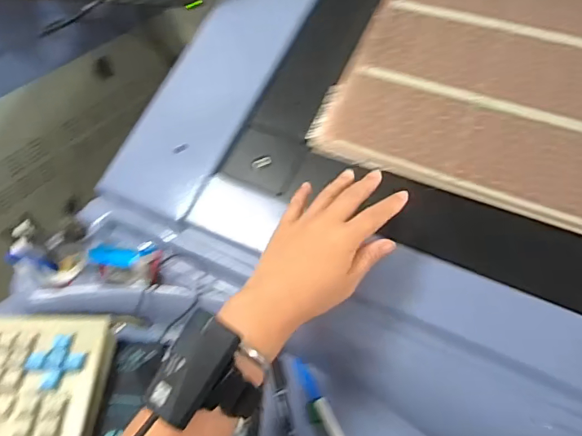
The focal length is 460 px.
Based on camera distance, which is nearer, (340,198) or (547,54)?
(340,198)

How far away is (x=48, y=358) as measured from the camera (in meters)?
0.445

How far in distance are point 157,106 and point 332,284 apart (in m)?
0.338

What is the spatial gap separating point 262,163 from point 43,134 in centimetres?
66.4

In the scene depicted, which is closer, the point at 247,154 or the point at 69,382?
the point at 69,382

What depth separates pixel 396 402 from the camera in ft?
1.451

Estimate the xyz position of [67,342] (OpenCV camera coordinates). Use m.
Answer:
(-0.226, 0.126, 0.454)

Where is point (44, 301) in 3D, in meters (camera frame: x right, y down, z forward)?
(-0.274, 0.094, 0.500)

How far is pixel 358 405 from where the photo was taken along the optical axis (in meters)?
0.448

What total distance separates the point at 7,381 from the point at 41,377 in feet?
0.105

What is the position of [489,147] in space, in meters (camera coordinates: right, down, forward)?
(0.208, -0.074, 0.496)

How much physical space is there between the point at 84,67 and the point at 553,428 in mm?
1006

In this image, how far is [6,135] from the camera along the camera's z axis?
2.894 feet

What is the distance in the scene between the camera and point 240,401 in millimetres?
322

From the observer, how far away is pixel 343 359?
0.451 m

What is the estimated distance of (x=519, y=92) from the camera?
52.2 cm

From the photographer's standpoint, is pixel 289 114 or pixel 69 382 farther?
pixel 289 114

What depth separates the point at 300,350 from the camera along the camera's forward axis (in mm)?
463

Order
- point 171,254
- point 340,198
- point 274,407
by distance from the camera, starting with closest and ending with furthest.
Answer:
point 340,198 → point 274,407 → point 171,254

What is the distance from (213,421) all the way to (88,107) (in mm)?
910

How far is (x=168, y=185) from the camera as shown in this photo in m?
0.536

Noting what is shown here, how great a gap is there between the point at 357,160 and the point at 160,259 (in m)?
0.243

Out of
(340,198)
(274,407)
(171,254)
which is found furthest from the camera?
(171,254)
